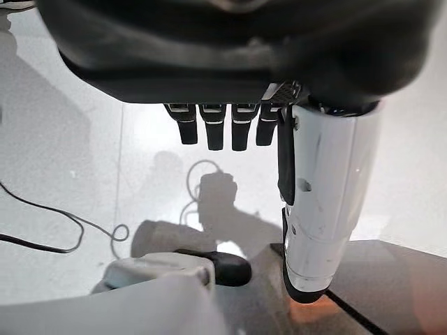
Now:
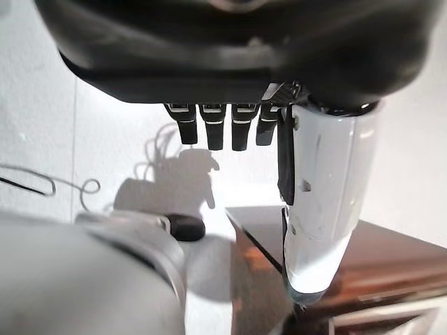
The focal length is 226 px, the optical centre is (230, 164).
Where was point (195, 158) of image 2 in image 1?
[236, 190]
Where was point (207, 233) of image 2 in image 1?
[253, 274]
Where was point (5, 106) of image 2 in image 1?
[59, 146]
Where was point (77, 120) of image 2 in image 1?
[121, 156]
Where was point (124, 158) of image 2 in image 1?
[165, 192]
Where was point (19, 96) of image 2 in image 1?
[71, 137]
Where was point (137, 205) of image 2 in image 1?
[177, 242]
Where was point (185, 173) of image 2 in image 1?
[226, 206]
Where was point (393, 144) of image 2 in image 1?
out of view
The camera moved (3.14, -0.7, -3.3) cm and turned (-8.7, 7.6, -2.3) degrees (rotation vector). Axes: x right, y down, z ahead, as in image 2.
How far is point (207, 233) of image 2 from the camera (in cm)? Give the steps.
Match in image 1: (253, 274)
Lens distortion: small
Corrected for the turn = (253, 274) rotated by (8.7, -7.6, 2.3) degrees = (219, 234)
Parallax in x = 219 − 207 = 12 px
Pixels from centre = 219 − 230 = -11 px
Depth = (focal length × move right − pixels from centre × move ahead) ÷ parallax = (226 × 3.14 − (-11) × (-3.3)) ÷ 12 = (709.64 − 36.3) ÷ 12 = 673.34 ÷ 12 = 56.1 cm
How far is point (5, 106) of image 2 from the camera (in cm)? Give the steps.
Match in image 1: (59, 146)
Lens distortion: small
Corrected for the turn = (59, 146) rotated by (8.7, -7.6, 2.3) degrees = (2, 98)
Parallax in y = 98 − 106 = -8 px, too small to triangulate
Depth ≈ 51.5 cm
